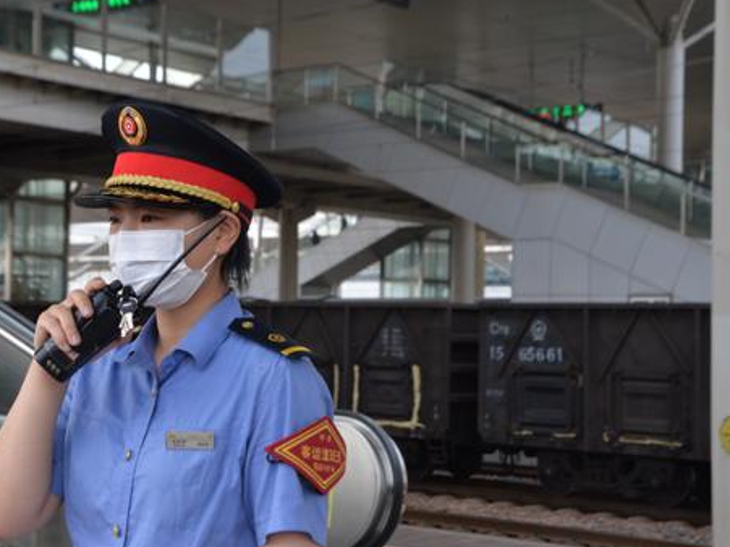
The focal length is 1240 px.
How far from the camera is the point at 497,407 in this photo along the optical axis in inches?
581

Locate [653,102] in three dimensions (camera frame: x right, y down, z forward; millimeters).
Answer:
(9986, -5925, 43398)

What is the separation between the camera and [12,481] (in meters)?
2.15

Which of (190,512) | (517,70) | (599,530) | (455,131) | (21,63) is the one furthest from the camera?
(517,70)

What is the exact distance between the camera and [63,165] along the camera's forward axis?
30585mm

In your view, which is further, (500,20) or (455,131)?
(500,20)

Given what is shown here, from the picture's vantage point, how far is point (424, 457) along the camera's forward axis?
15571 mm

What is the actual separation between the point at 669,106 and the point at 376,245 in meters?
20.1

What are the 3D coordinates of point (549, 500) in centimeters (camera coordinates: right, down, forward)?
(205, 254, 1392)

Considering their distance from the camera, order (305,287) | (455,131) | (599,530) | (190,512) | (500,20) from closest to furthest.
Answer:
(190,512)
(599,530)
(455,131)
(500,20)
(305,287)

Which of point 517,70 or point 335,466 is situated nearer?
point 335,466

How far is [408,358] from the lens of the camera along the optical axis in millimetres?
15450

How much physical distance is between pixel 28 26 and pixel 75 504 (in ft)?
69.2

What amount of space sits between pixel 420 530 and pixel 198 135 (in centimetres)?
941

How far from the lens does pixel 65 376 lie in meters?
2.05

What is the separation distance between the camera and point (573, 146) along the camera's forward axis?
23.8 m

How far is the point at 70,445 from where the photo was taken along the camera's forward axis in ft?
7.13

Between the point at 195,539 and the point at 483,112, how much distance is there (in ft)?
78.9

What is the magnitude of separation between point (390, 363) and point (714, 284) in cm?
634

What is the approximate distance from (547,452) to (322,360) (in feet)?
10.6

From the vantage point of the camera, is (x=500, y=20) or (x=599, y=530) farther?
(x=500, y=20)

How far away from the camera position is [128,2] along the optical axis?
2328cm

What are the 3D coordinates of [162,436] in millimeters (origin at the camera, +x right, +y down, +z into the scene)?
(-335, 269, 2042)
